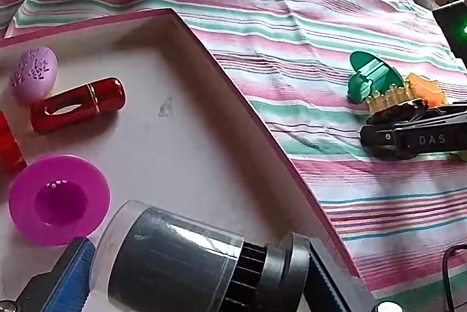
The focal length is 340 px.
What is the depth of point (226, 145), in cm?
24.1
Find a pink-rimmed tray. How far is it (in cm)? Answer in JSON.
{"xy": [247, 116], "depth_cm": 23.0}
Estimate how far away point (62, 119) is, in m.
0.224
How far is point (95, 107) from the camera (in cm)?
23.0
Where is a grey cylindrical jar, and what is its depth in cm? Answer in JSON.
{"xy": [173, 277], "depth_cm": 9.3}
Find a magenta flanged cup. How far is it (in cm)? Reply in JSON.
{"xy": [59, 199], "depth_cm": 17.2}
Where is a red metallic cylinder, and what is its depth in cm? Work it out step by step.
Location: (78, 113)
Endpoints: (72, 88), (82, 122)
Apparent size = √((82 - 72)² + (122 - 88)²) = 35 px
Physical size ≈ 2.5 cm
Distance from the camera = focal length · physical size / apparent size = 340 · 2.5 / 35 = 24.3 cm
